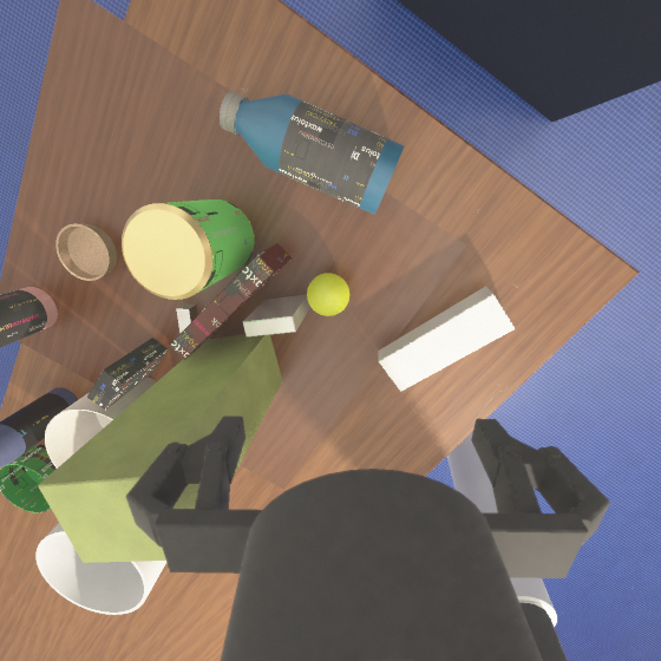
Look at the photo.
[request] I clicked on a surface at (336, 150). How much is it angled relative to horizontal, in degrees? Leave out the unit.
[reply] 9
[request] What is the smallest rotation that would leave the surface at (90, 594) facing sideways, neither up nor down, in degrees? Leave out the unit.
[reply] 0
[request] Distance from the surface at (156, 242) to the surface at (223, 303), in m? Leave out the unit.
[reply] 0.079
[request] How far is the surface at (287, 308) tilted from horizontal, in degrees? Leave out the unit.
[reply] 90
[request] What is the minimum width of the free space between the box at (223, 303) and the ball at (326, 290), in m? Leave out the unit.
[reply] 0.030
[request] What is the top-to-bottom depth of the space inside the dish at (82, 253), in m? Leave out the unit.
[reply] 0.012
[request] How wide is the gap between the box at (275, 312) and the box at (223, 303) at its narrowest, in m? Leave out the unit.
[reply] 0.012
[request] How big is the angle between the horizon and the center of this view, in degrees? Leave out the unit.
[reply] 68
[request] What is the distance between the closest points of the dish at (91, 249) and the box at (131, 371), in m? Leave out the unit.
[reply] 0.083
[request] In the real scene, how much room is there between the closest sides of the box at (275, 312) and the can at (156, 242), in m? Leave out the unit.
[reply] 0.042
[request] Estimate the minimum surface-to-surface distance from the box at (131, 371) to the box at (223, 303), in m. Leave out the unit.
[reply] 0.058
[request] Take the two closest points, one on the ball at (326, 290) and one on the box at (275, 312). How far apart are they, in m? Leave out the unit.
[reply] 0.005
